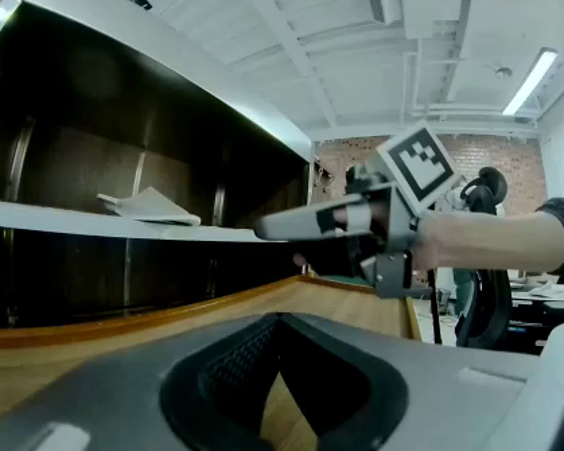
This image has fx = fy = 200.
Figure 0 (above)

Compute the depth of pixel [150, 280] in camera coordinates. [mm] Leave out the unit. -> 649
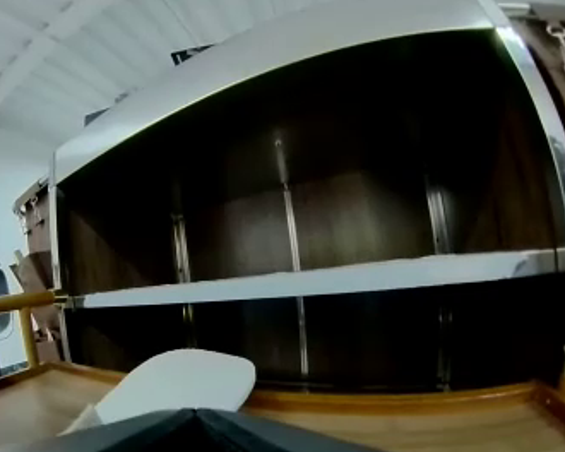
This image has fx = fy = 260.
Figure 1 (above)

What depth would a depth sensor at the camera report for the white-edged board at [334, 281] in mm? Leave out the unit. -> 271
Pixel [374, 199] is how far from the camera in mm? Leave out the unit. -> 680
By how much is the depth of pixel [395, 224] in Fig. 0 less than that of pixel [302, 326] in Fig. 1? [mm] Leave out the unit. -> 536
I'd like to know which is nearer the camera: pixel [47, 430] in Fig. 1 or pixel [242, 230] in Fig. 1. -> pixel [47, 430] in Fig. 1
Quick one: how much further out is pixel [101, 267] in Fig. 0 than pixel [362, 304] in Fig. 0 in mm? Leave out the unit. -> 110
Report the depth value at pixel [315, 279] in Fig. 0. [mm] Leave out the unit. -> 534
